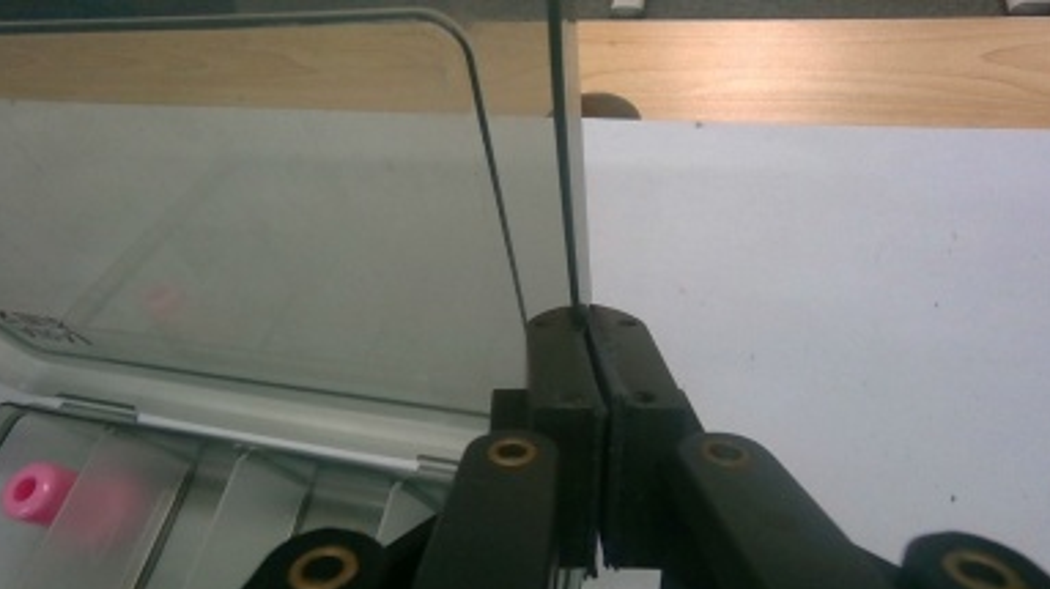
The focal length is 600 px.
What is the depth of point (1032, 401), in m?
0.185
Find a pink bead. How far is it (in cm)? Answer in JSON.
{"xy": [39, 486], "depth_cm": 18.0}
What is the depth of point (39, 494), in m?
0.179
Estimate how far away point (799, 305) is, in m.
0.213
